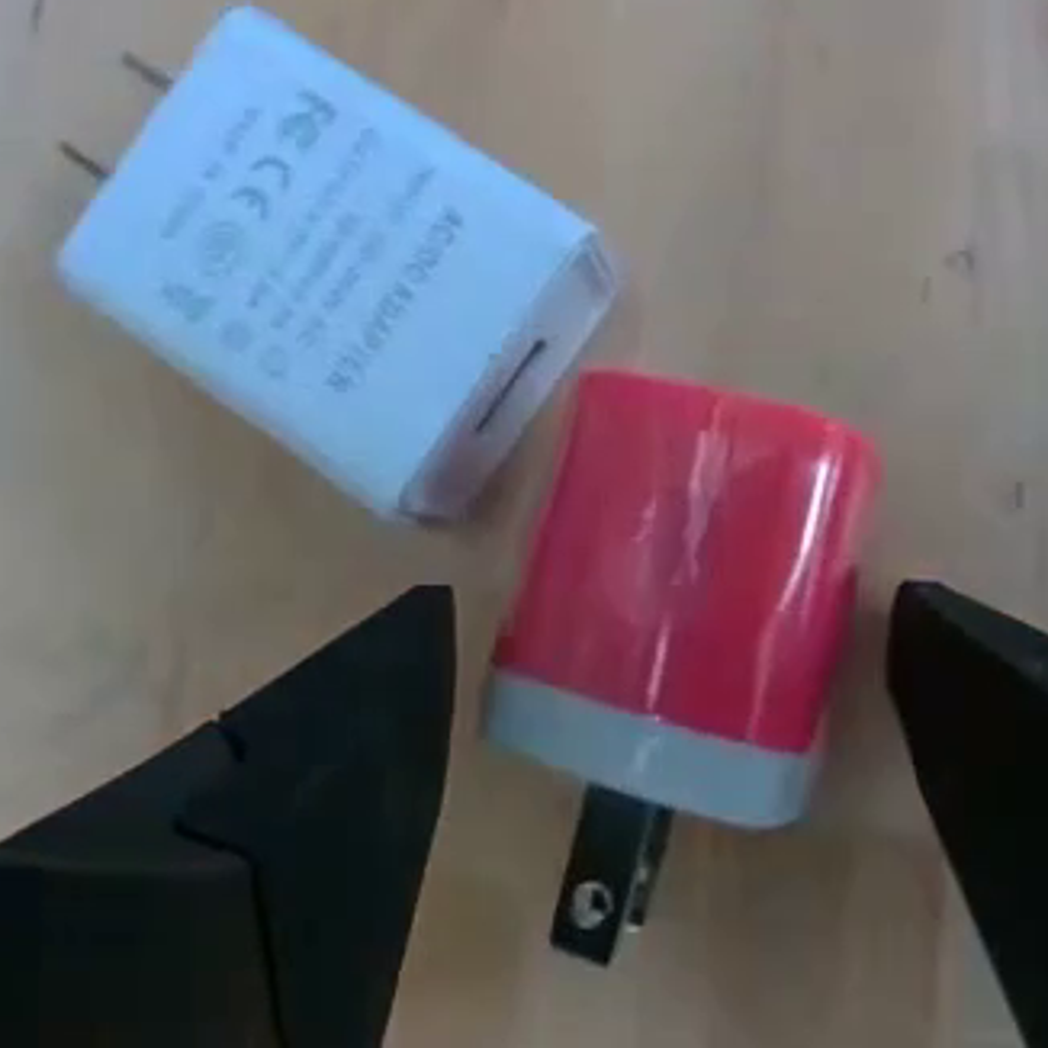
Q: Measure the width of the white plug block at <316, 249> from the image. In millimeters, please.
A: approx. 34 millimeters
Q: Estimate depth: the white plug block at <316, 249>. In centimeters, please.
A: approx. 10.2 centimeters
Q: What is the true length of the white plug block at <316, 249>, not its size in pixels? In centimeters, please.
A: approx. 5.0 centimeters
